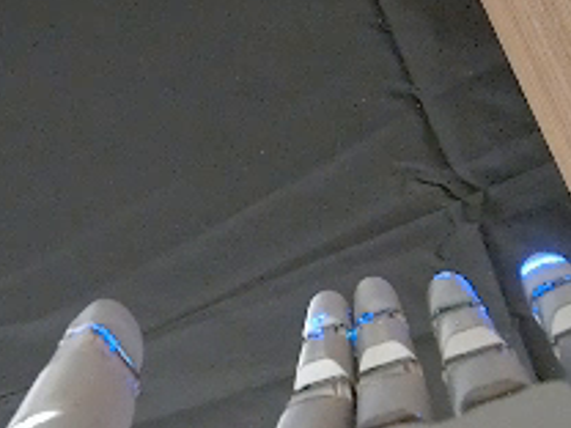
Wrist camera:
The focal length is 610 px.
What depth does the camera see pixel <102, 190> at? Close to 82.8 centimeters.
Would you say pixel <102, 262> lies more than 100 centimeters from where the camera is? True or false? false
Determine the distance from pixel <102, 262> to pixel <166, 23>. It's about 32.2 centimeters.
When you look at this photo, can you tell me which of the two, pixel <484, 281> or pixel <166, 23>, is positioned farther away from the camera that took it? Pixel <166, 23> is farther.
please estimate depth for pixel <533, 215> 60.9 centimeters from the camera.
